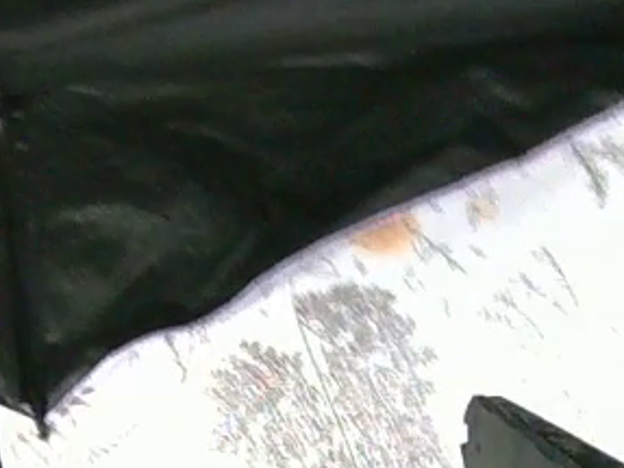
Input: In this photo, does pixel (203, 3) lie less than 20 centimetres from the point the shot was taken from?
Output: No.
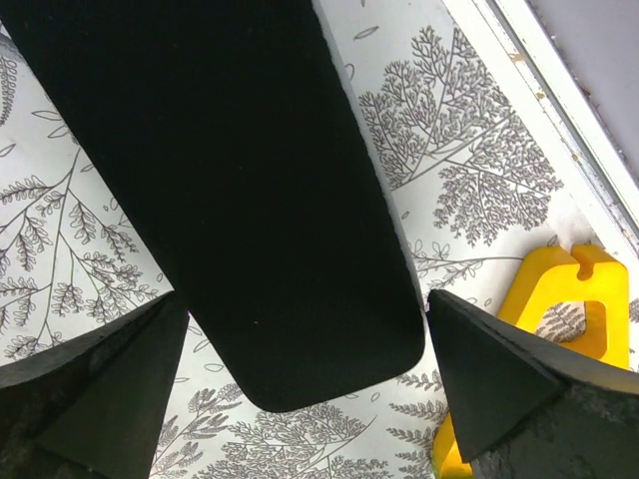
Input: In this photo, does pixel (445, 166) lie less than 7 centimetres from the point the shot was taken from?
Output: No.
